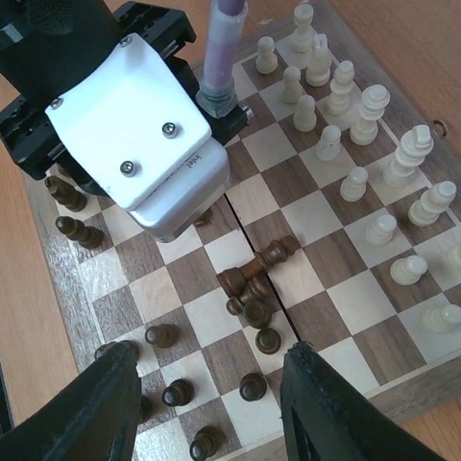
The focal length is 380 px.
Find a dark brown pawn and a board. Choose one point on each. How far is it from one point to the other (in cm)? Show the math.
Dark brown pawn: at (90, 237), depth ≈ 26.9 cm
Board: at (337, 302), depth ≈ 23.2 cm
Difference across the image ≈ 16.8 cm
Depth difference = 26.9 − 23.2 = 3.7 cm
Total distance = √(difference across the image² + depth difference²) = √(16.8² + 3.7²) = 17.2 cm
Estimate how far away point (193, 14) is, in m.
0.356
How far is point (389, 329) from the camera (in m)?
0.221
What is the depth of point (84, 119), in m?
0.147
